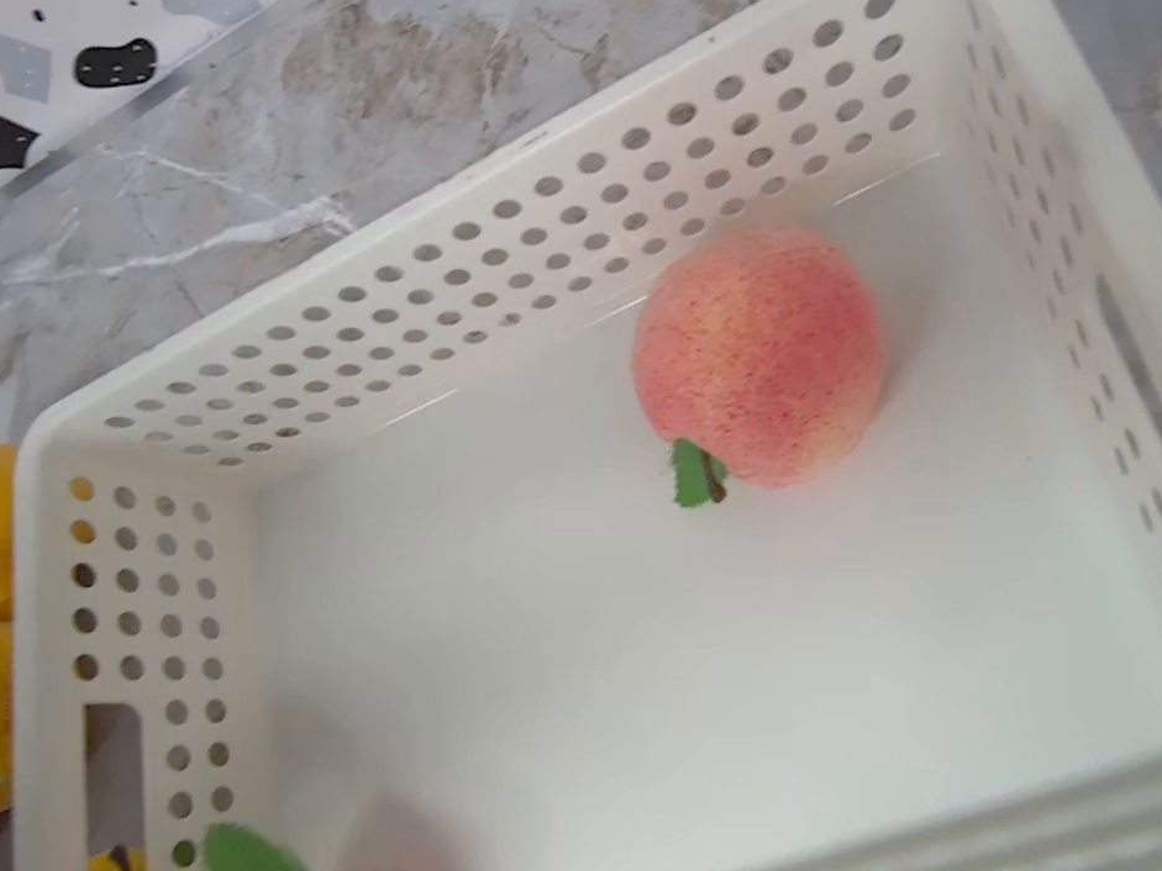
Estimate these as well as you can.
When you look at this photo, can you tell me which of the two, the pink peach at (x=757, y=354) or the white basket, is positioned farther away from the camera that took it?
Of the pink peach at (x=757, y=354) and the white basket, the more remote from the camera is the white basket.
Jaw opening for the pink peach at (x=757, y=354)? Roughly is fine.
The span of the pink peach at (x=757, y=354) from edge to edge is 7 centimetres.
